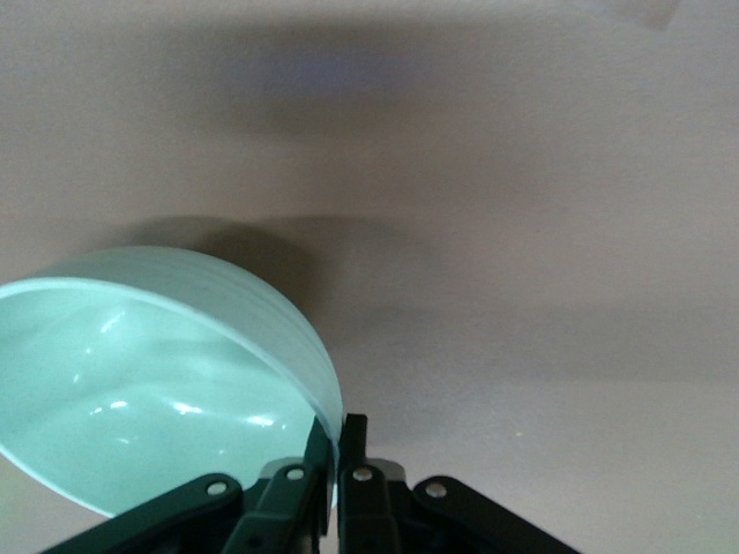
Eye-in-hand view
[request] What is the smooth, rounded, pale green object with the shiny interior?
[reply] The object is a bowl.
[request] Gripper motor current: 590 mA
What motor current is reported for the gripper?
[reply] The reported gripper motor current is 590 mA.
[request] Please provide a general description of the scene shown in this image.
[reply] A black gripper, entering from the bottom of the view, has its two fingers on either side of the rim of a pale green bowl. The bowl is at the lower left, and behind it is a plain, light-coloured surface marked by soft shadows. The rest of the view is largely empty.
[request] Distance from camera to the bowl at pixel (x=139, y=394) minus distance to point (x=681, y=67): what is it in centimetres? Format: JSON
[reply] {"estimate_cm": 5.0}
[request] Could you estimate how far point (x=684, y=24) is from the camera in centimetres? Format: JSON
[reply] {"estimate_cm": 12.5}
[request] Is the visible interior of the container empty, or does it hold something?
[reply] It appears empty.
